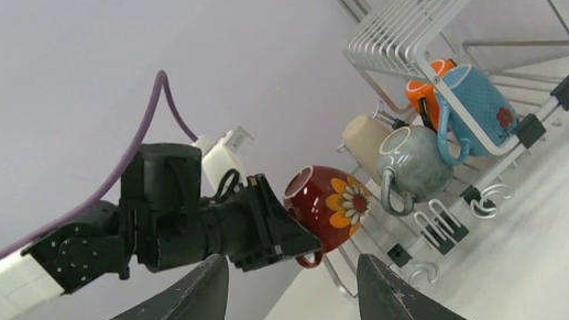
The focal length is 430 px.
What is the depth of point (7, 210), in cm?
68.7
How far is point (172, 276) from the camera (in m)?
0.788
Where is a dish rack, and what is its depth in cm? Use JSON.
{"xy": [392, 43], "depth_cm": 51.8}
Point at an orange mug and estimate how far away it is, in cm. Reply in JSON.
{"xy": [416, 95], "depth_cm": 65.9}
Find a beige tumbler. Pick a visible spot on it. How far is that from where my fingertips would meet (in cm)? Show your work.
Where the fingertips would meet: at (291, 262), depth ≈ 14.9 cm
Beige tumbler: at (364, 134), depth ≈ 66.2 cm
Ahead = object depth - fingertip depth = 66.2 - 14.9 = 51.3 cm
Right of the fingertips ≈ 9.9 cm
Down from the fingertips ≈ -12.6 cm
Distance = √(ahead² + right² + down²) = √(51.3² + 9.9² + (-12.6)²) = 53.7 cm
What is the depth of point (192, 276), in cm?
11.7
